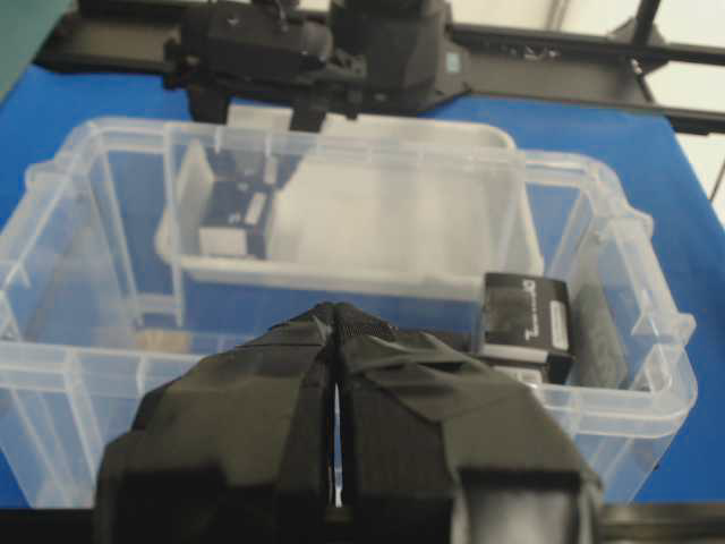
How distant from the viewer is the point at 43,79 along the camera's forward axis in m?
0.78

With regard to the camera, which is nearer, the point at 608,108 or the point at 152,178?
the point at 152,178

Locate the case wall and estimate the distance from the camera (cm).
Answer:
(634, 374), 34.9 cm

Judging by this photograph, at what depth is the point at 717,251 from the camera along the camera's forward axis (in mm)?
635

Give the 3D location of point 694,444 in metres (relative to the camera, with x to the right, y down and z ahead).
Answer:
(0.227, 0.117, 0.472)

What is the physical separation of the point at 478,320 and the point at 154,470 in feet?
1.24

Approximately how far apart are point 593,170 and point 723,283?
24.2cm

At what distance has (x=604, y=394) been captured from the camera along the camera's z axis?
0.31 metres

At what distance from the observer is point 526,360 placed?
0.40 meters

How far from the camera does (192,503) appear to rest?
69mm

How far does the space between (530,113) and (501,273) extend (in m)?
0.42

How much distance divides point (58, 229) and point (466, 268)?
0.871ft

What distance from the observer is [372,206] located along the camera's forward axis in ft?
1.56

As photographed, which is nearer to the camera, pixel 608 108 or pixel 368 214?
pixel 368 214

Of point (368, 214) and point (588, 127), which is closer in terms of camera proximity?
point (368, 214)

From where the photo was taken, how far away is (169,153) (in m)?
0.43

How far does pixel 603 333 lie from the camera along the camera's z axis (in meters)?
0.39

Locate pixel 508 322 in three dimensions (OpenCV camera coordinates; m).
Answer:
(0.091, 0.032, 0.411)
